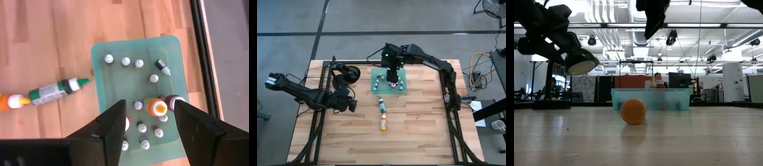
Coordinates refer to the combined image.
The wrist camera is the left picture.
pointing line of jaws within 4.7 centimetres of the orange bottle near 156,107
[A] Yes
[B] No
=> B
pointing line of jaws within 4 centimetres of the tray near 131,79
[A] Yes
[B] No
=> B
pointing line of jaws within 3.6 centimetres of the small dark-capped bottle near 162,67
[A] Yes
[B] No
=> B
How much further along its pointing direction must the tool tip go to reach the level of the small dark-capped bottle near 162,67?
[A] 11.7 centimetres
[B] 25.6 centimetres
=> B
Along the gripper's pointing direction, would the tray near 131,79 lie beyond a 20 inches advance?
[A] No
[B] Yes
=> A
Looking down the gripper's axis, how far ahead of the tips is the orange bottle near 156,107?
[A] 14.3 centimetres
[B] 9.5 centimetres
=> A
